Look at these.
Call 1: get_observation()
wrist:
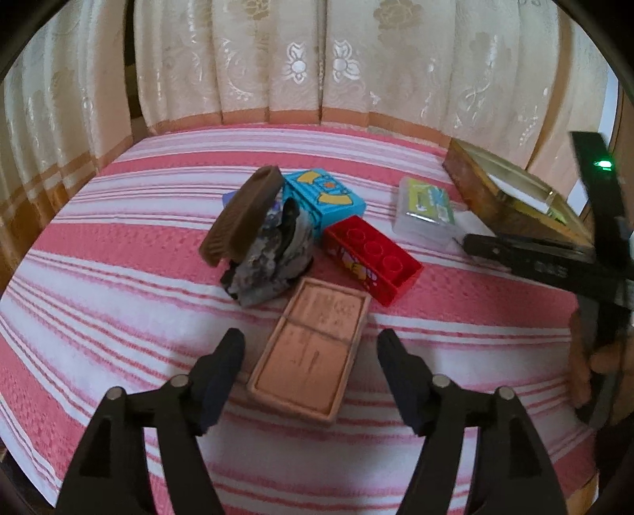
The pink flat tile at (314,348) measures 4.1 cm across.
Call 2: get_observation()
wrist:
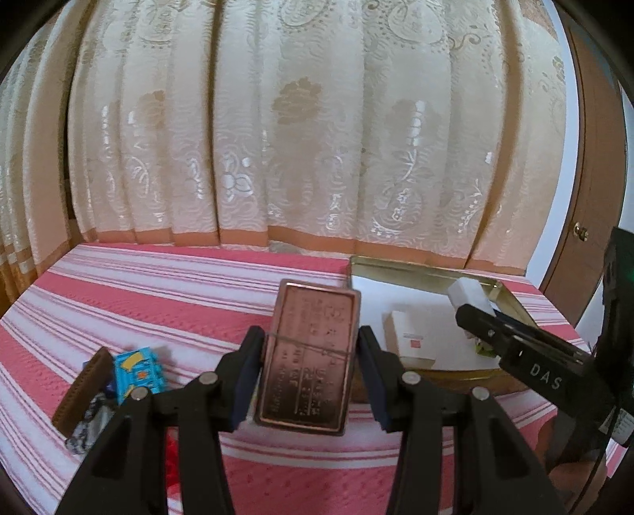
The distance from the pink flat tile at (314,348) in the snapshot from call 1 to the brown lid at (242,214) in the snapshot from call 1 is 8.3 cm.
